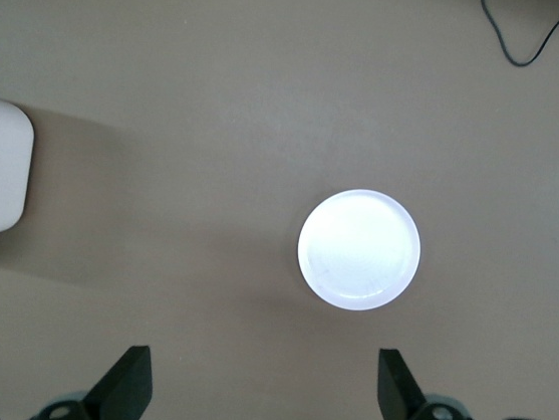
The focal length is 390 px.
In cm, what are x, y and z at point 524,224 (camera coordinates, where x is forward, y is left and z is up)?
(58.2, -37.9, -2.3)

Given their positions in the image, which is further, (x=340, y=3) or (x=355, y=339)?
(x=355, y=339)

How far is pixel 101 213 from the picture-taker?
2.023ft

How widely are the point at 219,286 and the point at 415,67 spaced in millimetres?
449

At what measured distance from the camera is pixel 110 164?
1.999ft

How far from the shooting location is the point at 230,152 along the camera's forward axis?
1.961 ft

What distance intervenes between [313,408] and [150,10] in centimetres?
67.0

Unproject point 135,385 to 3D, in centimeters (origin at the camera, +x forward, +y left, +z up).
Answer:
(13.6, 5.0, -6.2)

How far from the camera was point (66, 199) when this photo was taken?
2.026ft

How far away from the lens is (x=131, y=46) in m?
0.593

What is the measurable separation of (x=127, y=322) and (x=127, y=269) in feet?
0.281

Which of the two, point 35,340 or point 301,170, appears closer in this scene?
point 301,170

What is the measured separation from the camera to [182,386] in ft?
2.077

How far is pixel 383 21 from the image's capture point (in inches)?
22.41

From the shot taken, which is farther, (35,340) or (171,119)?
(35,340)

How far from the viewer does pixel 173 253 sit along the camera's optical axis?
616 millimetres

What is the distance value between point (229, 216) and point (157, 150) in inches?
5.90

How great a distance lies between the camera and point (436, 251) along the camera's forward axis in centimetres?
59.3

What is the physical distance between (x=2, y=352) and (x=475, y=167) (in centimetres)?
81.1

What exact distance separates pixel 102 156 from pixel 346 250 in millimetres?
403

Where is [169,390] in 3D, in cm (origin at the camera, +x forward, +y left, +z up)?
(63.5, 18.0, -29.5)
